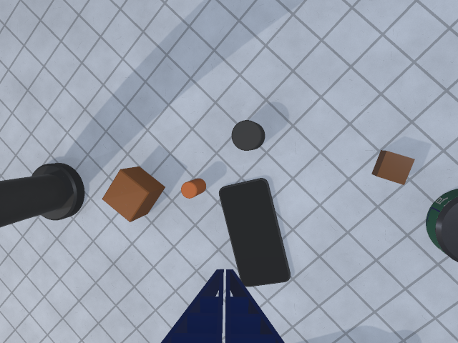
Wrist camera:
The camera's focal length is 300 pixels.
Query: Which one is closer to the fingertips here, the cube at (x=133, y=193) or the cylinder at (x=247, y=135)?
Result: That's the cylinder.
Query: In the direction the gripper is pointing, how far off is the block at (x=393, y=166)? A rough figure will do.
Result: Something like 217 millimeters.
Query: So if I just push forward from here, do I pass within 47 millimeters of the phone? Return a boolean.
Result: False
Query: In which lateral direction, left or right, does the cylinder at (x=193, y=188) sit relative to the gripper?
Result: Left, that's it.
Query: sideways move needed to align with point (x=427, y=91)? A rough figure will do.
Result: About 235 millimeters right.
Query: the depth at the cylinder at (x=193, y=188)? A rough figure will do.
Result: I'd estimate 385 millimeters.
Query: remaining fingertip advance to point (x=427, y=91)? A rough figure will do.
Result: Around 240 millimeters forward.
